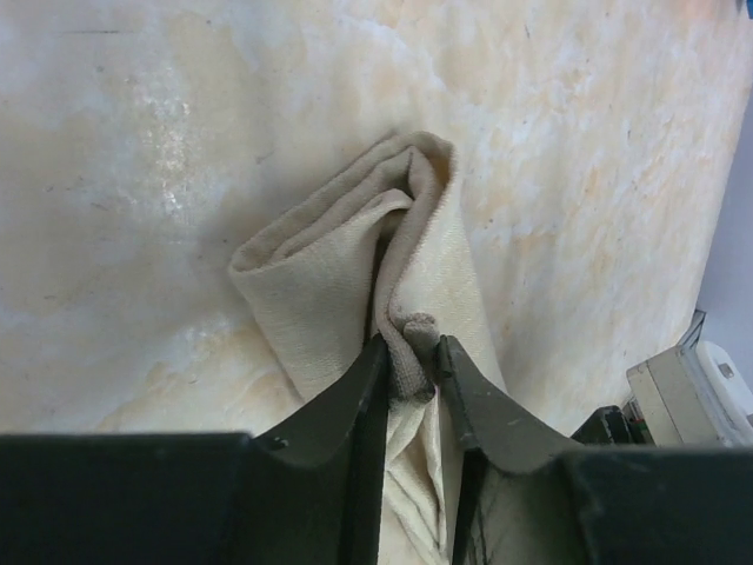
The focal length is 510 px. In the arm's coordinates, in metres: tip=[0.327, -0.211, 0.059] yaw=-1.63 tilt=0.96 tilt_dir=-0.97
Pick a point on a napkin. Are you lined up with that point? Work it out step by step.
Napkin: pixel (348, 265)
Spot straight below the gripper: (414, 348)
Error right in the picture ≈ -0.006 m
Error up in the picture ≈ 0.023 m
Picture right, in the arm's axes = (cos(yaw), sin(yaw)) = (cos(-1.63), sin(-1.63)) = (-0.059, -0.998)
Picture up, in the arm's axes = (-sin(yaw), cos(yaw)) = (0.998, -0.059)
Move = error right × picture right + error up × picture up = -0.006 × (-0.059, -0.998) + 0.023 × (0.998, -0.059) = (0.023, 0.005) m
Goal = tip + move = (0.327, -0.211) + (0.023, 0.005) = (0.350, -0.206) m
Distance to move = √(0.023² + 0.005²) = 0.024 m
Lined up (within 0.02 m)? 0.024 ≥ 0.02, so no
